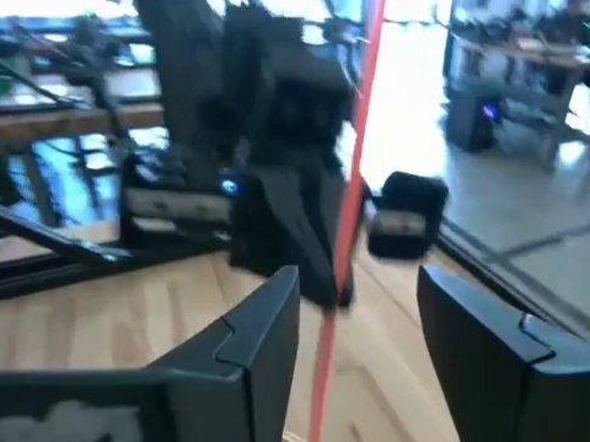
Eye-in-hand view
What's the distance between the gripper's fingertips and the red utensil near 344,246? 5.8 centimetres.
